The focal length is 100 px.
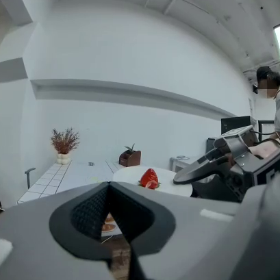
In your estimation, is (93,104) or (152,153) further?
(152,153)

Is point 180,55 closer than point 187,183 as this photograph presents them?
No

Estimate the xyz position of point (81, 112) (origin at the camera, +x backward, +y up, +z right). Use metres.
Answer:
(-0.830, 0.258, -0.539)

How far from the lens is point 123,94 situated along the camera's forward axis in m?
0.981

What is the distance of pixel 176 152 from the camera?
130.6 centimetres

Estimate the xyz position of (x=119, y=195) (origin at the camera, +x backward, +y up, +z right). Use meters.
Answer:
(-0.087, -0.051, -0.016)

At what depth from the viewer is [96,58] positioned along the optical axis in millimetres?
707

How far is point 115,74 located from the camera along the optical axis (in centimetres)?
79.0

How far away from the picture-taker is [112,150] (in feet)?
3.227

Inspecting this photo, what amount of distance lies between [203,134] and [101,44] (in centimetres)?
171.8

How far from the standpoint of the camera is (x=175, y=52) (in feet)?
3.519

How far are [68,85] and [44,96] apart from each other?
0.273 meters

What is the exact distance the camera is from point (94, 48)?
687 millimetres

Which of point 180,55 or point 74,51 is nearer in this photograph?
point 74,51

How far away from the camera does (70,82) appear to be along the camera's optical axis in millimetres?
697

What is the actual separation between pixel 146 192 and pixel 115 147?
93.4cm

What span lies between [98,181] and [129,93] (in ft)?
2.903
